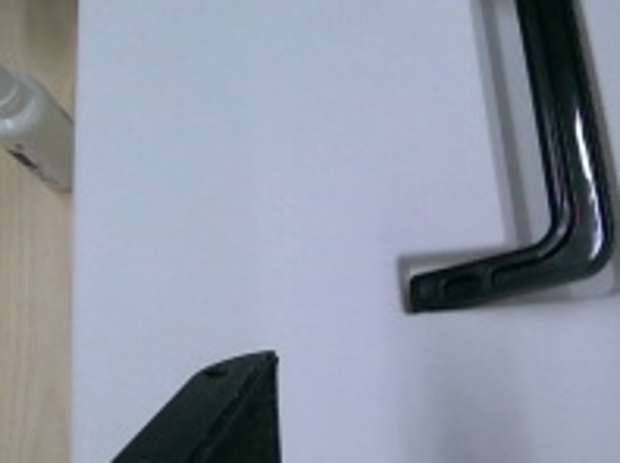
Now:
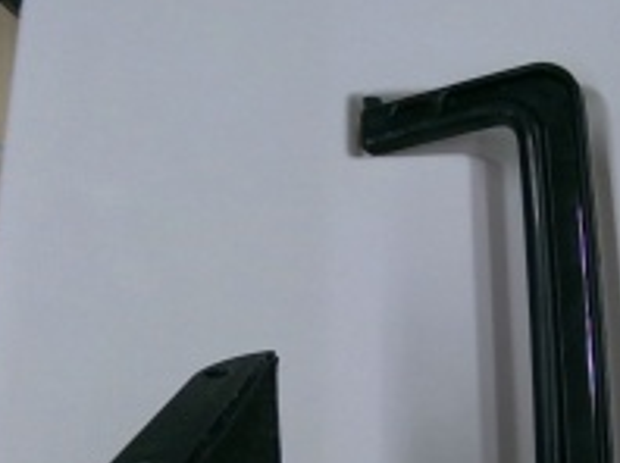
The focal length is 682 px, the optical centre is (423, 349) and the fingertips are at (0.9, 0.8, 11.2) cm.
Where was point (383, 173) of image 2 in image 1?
[400, 7]
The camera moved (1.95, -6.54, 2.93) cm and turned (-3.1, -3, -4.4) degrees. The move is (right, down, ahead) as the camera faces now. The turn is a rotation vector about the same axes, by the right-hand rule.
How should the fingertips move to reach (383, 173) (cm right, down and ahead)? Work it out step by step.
Same point in image 1: (400, 7)
Lens distortion: small
Corrected for the turn = (400, 7) rotated by (3.1, 3, 4.4) degrees = (464, -40)
Disparity in y = -40 - 173 = -213 px
Pixels from centre = -40 - 349 = -389 px
Depth = (focal length * move down - pixels from centre * move ahead) / disparity = (682 * (-6.54) - (-389) * 2.93) / (-213) = (-4460.28 - (-1139.77)) / (-213) = -3320.51 / (-213) = 15.6 cm
Right of the camera = (x - centre x) * depth / focal length = (383 - 423) * 15.6 / 682 = -0.9 cm
Down from the camera = (y - centre y) * depth / focal length = (173 - 349) * 15.6 / 682 = -4.0 cm
From the fingertips = (right, down, depth) - fingertips = (-0.9, -4.0, 15.6) - (0.9, 0.8, 11.2) = (-1.8, -4.8, 4.4) cm
Between the fingers? no
